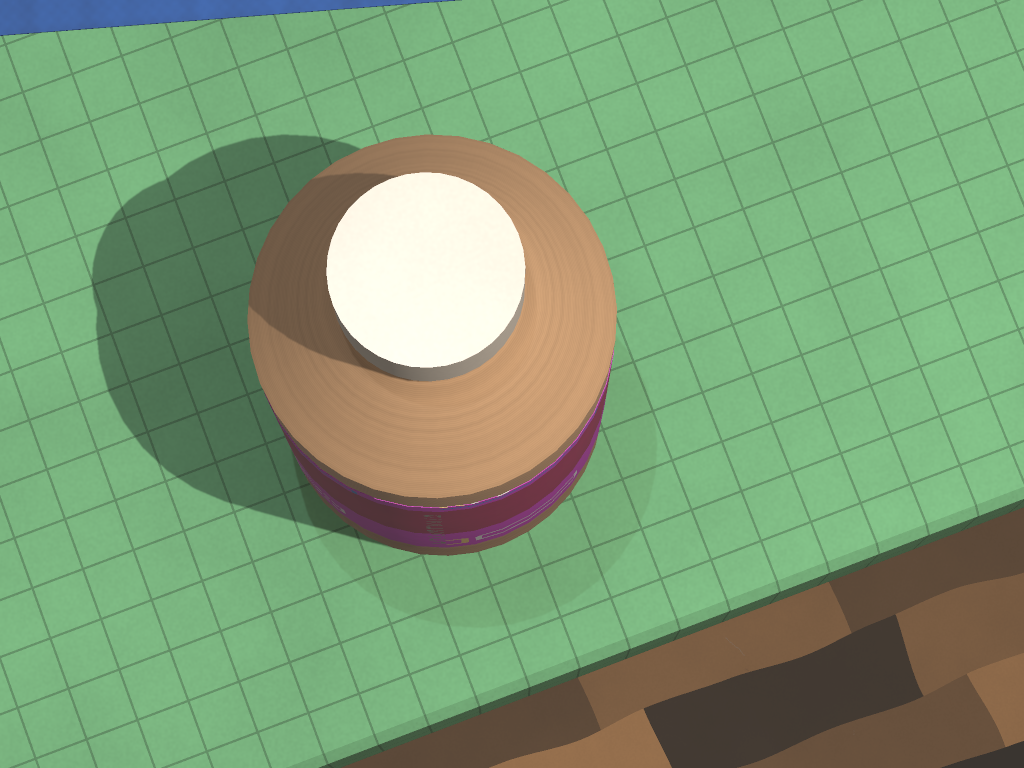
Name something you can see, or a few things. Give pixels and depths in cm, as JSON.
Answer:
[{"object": "bottle", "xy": [435, 341], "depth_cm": 50.0}]

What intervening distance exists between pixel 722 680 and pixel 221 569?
2.288 ft

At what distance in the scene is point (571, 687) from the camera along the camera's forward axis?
130.0 cm

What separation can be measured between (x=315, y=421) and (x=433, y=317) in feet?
0.130

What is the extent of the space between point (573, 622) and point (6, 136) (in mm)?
142

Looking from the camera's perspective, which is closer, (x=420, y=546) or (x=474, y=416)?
(x=474, y=416)

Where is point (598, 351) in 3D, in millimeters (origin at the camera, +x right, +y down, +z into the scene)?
(14, -5, 536)

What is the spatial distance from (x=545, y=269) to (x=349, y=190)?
3.5cm

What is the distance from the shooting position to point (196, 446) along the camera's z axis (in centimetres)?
62.5

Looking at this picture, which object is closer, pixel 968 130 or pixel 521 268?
pixel 521 268

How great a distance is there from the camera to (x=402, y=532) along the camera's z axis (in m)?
0.590

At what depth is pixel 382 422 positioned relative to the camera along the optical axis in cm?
52.4

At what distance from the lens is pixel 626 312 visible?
629mm

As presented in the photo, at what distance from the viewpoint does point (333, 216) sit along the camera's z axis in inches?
20.79

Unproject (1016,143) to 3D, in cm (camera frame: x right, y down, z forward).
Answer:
(9.6, -4.6, 63.4)

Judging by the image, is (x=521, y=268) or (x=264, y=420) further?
(x=264, y=420)

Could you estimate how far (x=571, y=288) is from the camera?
53.0 cm

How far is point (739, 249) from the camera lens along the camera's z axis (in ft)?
2.069
